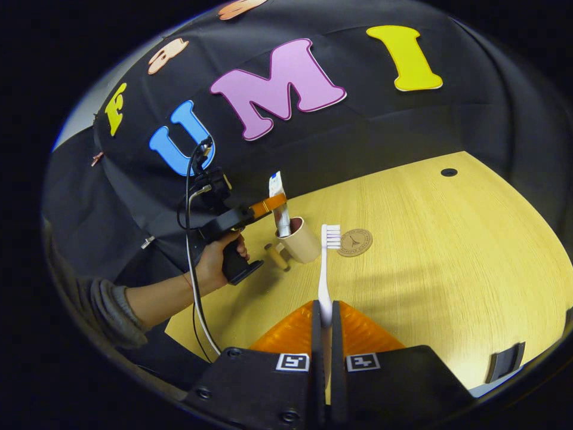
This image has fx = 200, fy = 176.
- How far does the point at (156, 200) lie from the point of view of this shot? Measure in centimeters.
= 89.6
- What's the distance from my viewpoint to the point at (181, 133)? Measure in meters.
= 0.614
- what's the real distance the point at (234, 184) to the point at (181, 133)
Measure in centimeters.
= 34.8
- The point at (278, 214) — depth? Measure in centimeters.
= 42.2
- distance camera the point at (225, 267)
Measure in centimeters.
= 31.1
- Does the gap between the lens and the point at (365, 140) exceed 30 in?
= no
